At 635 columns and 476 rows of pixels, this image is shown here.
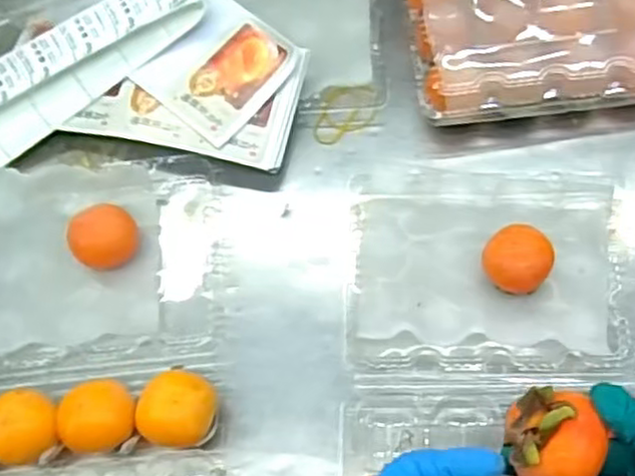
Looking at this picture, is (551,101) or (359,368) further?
(551,101)

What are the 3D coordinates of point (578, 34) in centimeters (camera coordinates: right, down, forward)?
(22.0, -16.9, 56.3)

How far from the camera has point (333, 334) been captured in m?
0.52

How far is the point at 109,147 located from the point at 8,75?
0.10 metres

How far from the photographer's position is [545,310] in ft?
1.67

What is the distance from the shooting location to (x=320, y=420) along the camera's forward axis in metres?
0.49

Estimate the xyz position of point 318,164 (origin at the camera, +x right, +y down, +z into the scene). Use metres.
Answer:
(0.005, -0.060, 0.593)

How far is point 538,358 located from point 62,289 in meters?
0.37

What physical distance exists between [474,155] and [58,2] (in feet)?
1.29

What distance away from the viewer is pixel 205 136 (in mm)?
579

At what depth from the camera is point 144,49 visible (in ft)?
2.01

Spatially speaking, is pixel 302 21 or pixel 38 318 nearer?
pixel 38 318

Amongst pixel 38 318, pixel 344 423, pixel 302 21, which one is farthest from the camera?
pixel 302 21

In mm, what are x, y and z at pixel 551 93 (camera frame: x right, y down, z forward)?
(198, -121, 564)

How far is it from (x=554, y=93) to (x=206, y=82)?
0.29 meters

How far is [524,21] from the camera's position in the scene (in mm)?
580

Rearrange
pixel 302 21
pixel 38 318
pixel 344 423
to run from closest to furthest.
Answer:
pixel 344 423
pixel 38 318
pixel 302 21

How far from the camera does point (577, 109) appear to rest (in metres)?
0.57

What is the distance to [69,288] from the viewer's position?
1.844 ft

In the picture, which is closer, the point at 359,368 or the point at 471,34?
the point at 359,368

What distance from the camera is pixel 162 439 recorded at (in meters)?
0.47

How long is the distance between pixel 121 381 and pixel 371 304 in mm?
189

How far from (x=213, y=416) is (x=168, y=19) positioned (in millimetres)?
329
